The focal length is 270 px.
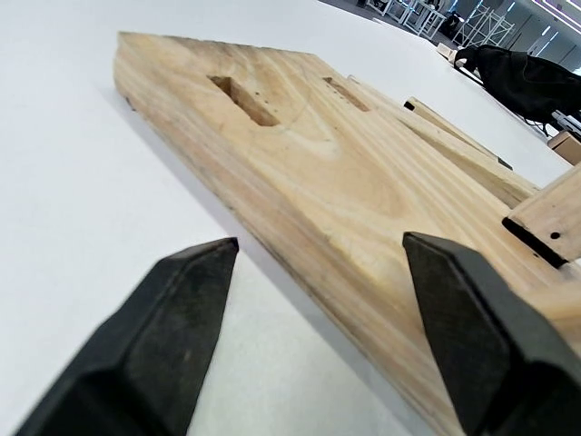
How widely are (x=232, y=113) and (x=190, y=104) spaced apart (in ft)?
0.058

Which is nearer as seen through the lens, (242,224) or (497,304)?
(497,304)

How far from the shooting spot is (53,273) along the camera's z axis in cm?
8.3

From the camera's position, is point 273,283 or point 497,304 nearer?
point 497,304

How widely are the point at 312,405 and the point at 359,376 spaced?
0.83 inches

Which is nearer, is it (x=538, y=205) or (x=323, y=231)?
(x=323, y=231)

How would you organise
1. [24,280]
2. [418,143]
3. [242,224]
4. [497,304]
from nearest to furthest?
[497,304] → [24,280] → [242,224] → [418,143]

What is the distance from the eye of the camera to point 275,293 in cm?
10.7

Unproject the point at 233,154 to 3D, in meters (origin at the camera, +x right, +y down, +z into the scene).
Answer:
(-0.028, -0.031, 0.110)

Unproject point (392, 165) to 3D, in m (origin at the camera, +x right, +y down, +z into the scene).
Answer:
(0.049, -0.036, 0.150)

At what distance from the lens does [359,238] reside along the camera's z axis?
9.6cm

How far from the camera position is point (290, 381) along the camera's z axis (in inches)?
3.46

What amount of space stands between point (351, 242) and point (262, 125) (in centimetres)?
7.5

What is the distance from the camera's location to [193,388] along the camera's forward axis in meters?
0.067

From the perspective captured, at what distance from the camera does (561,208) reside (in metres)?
0.158

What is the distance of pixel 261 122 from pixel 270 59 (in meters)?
0.069

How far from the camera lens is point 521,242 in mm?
168

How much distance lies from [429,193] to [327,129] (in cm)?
6.5

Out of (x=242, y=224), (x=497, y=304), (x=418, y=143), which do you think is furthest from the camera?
(x=418, y=143)

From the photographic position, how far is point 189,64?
0.442ft

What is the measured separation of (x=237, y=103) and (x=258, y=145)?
0.131ft

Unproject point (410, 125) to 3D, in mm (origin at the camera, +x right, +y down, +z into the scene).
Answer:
(91, -90, 233)

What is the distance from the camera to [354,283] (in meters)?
0.096
